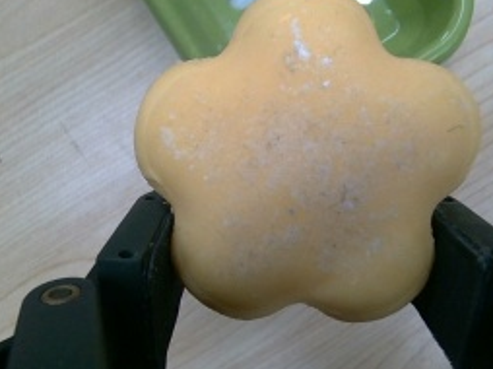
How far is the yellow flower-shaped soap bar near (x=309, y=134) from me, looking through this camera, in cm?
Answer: 7.5 cm
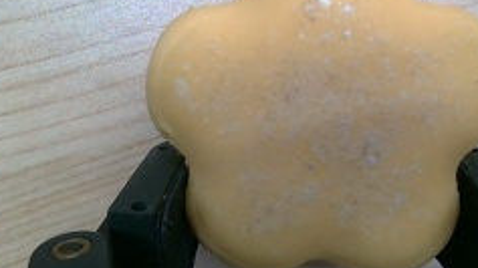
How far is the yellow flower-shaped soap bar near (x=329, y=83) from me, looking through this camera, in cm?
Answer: 7.2 cm
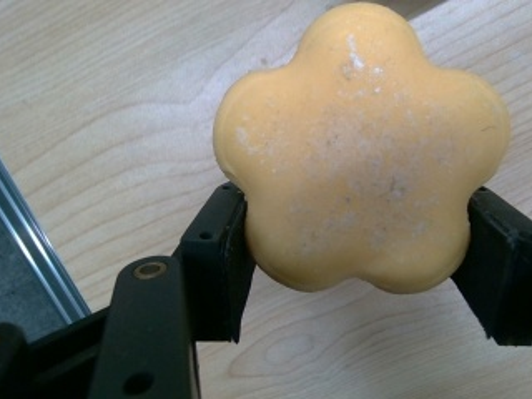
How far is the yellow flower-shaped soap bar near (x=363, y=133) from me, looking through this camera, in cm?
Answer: 7.5 cm
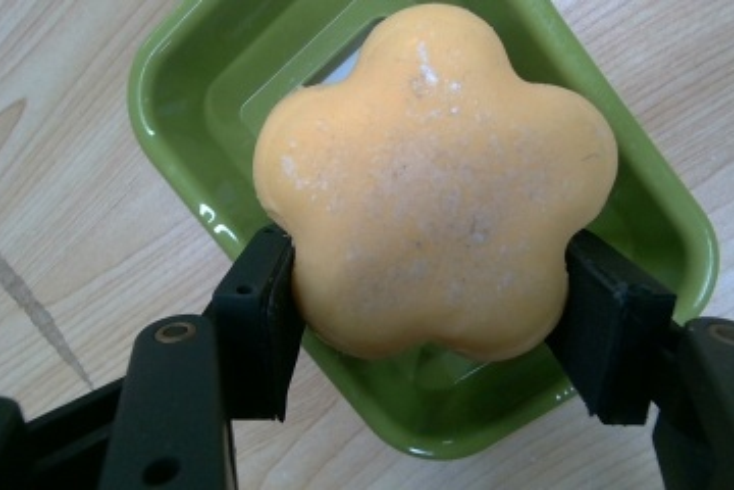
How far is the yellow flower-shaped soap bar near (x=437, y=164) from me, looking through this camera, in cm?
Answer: 7.5 cm
